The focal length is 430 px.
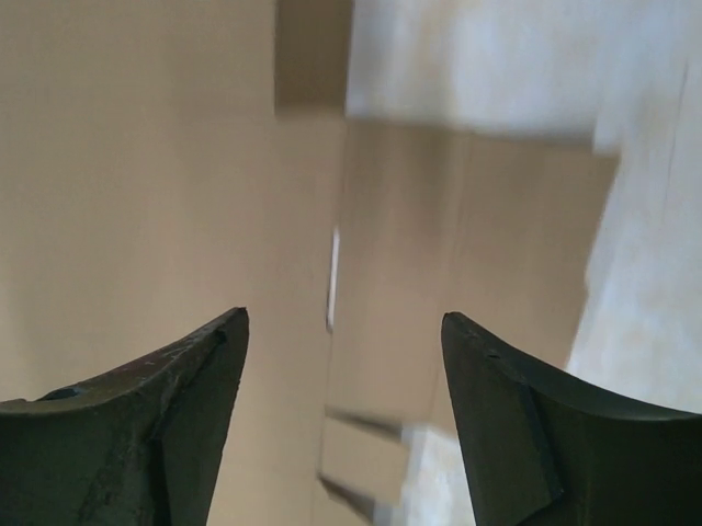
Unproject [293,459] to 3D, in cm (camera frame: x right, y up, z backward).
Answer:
(-4.0, -13.5, -29.9)

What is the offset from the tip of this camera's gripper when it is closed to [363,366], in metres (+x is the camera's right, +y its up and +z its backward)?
(0.011, -0.041, -0.112)

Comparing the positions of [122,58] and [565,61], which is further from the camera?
[122,58]

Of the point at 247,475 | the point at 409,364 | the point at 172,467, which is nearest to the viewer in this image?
the point at 172,467

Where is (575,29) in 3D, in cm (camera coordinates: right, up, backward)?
(9.6, 10.2, -18.2)

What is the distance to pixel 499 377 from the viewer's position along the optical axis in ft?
0.304

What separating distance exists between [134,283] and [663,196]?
0.293 meters

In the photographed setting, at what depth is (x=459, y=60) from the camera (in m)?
0.193

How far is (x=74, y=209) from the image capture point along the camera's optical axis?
0.833 feet

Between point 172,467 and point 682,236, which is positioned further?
point 682,236

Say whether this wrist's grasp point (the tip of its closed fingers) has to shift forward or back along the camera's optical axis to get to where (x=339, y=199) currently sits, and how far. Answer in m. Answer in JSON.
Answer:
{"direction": "forward", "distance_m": 0.077}

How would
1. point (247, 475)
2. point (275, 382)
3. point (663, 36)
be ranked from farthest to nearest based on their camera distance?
point (247, 475), point (275, 382), point (663, 36)

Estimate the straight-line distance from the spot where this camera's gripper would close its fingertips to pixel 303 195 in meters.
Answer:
0.100

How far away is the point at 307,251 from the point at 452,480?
7.17 inches

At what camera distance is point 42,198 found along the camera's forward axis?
255 millimetres

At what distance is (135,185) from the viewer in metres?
0.242

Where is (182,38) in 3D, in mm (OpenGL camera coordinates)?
(-83, 112, -209)

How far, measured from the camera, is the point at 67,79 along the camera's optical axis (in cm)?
22.5

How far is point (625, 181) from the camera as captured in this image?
0.658 feet

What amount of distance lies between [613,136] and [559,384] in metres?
0.159

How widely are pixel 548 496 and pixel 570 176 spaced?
172mm

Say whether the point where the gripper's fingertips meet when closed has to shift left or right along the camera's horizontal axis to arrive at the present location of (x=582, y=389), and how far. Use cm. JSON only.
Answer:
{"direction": "right", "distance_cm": 4.8}

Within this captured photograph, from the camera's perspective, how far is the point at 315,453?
29.4cm

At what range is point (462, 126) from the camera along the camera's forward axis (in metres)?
0.203

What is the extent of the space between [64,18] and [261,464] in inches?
11.55

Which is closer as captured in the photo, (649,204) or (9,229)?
(649,204)

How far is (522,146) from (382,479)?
9.05 inches
